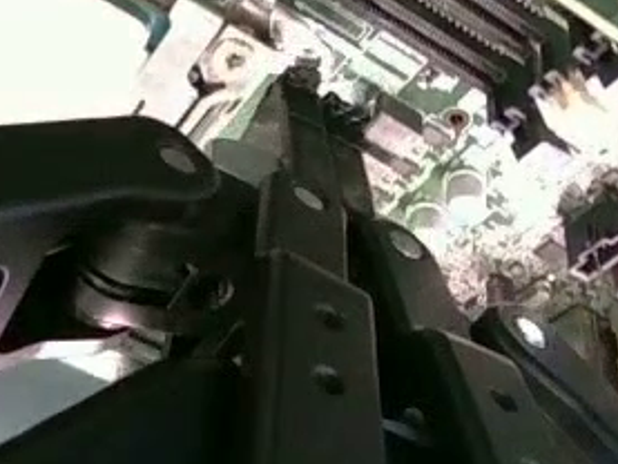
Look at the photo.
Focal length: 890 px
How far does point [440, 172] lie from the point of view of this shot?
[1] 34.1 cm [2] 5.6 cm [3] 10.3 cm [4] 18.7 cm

[4] 18.7 cm

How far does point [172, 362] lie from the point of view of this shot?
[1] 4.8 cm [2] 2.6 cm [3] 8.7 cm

[3] 8.7 cm

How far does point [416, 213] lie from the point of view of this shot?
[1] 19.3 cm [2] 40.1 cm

[1] 19.3 cm

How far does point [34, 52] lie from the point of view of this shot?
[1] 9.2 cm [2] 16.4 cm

[2] 16.4 cm

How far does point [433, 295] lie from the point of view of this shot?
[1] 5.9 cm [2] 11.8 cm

[2] 11.8 cm

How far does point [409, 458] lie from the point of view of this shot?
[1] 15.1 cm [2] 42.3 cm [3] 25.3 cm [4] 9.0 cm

[4] 9.0 cm

